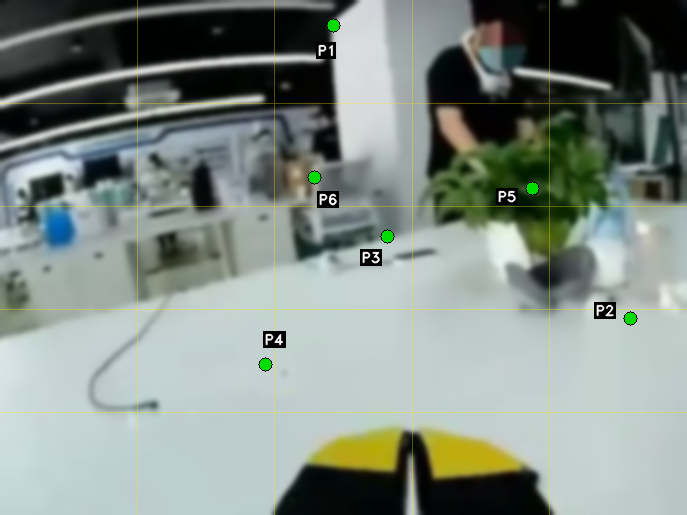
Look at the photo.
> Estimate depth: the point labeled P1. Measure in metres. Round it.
3.5 m
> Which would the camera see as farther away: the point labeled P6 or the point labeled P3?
the point labeled P3
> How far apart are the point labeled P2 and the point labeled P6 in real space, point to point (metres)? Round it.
2.3 m
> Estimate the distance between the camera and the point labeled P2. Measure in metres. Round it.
0.5 m
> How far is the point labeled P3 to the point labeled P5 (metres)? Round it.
2.5 m
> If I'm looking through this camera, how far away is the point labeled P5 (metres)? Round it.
0.6 m
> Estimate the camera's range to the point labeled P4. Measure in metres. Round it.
0.6 m
